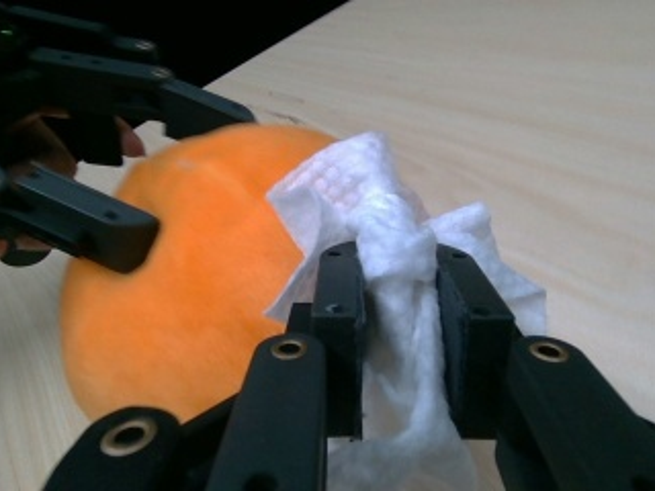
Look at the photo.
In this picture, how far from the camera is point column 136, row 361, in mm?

Looks like 118 mm.

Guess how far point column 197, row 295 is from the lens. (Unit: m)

Estimated at 0.123 m.

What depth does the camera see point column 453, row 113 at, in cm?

It's about 29.2 cm away.

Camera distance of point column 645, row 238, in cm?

Approximately 17.5 cm.

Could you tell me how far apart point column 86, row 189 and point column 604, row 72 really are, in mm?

The distance is about 295 mm.

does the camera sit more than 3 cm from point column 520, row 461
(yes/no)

yes

